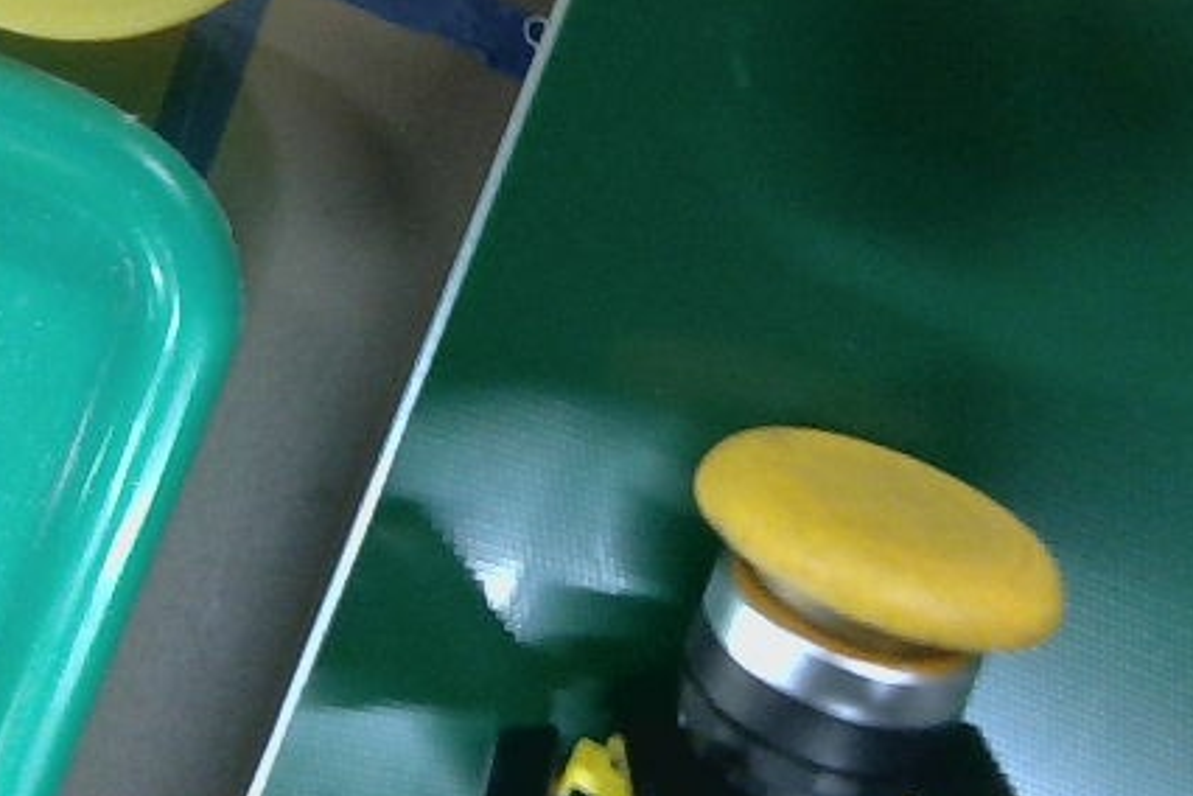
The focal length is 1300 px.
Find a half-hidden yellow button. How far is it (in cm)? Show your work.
Pixel: (847, 522)
Edges: (707, 456), (1056, 623)
Apparent size = √((1056 - 707)² + (623 - 456)²) = 387 px
True size ≈ 3.9 cm
Depth = focal length × true size / apparent size = 1300 × 3.9 / 387 = 13.1 cm
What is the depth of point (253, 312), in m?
0.208
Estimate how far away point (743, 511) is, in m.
0.133
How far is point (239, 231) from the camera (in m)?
0.205
